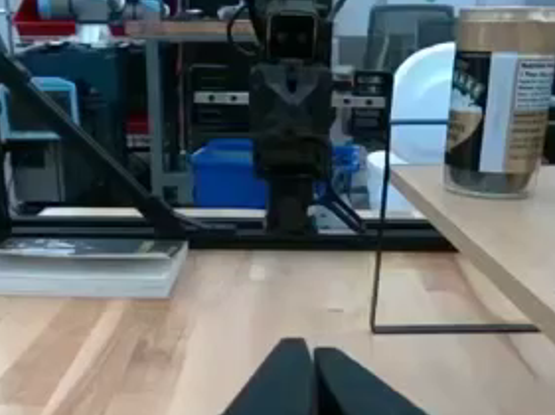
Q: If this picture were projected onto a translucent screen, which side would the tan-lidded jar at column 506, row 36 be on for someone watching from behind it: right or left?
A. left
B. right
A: A
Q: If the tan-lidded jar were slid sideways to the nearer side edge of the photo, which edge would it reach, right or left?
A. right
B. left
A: A
